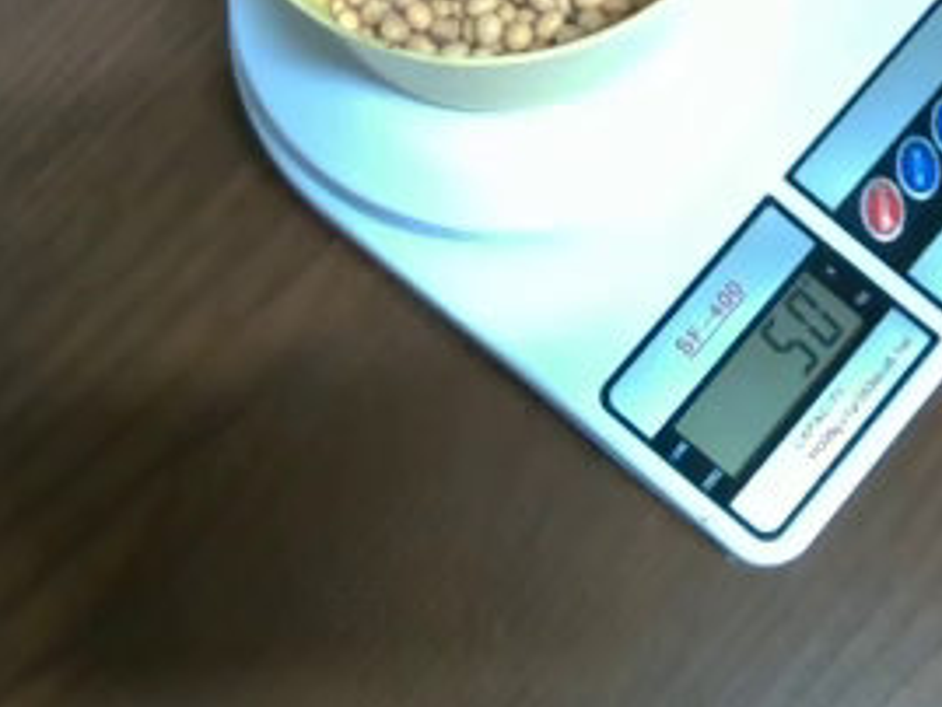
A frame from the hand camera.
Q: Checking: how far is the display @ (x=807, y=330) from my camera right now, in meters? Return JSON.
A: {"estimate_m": 0.278}
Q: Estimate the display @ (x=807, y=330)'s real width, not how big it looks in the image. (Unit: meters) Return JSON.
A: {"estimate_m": 0.020}
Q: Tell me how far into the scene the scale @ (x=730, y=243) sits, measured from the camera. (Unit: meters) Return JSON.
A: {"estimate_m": 0.279}
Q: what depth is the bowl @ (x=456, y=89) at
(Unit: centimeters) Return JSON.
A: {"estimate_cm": 24.9}
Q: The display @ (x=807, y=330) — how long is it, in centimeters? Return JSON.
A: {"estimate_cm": 5.1}
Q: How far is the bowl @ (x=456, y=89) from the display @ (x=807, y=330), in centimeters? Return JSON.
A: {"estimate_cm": 10.1}
